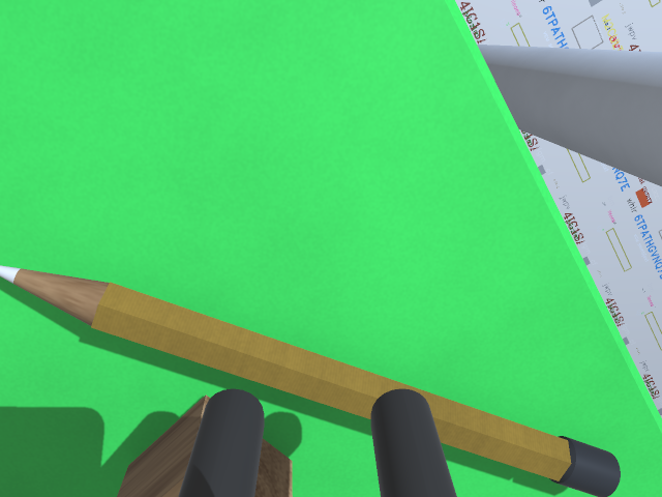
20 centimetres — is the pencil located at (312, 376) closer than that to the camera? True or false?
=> true
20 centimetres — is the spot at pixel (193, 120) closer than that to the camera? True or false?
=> true
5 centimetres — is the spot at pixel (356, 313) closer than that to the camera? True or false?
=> false
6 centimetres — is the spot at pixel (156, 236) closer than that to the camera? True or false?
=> false
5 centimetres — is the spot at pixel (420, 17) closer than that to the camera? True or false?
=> false
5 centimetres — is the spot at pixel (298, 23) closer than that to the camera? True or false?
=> false
